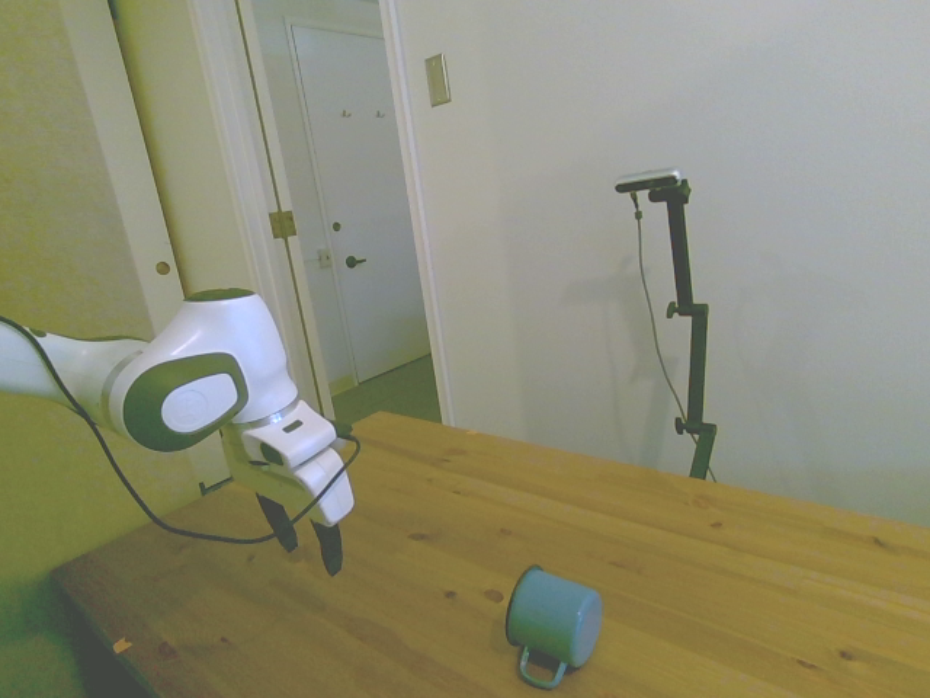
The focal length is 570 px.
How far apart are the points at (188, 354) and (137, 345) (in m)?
0.087
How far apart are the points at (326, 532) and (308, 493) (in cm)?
7.0
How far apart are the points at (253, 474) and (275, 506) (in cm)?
5.7
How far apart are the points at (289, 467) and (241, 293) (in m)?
0.183
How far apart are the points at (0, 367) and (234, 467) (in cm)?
27.2
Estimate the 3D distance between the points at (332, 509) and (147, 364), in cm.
22.9
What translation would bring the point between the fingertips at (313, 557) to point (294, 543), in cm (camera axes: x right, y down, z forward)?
-3.1, -1.0, 2.5
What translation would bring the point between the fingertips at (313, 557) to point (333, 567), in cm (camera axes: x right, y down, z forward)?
3.3, -0.1, -3.6
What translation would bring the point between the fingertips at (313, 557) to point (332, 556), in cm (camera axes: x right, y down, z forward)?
3.4, -1.7, -4.3
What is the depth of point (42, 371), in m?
0.530
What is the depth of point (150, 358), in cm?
51.9
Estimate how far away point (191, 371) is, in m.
0.516
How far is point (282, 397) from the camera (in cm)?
60.7
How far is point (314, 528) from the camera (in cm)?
64.8
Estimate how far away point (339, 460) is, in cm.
60.9
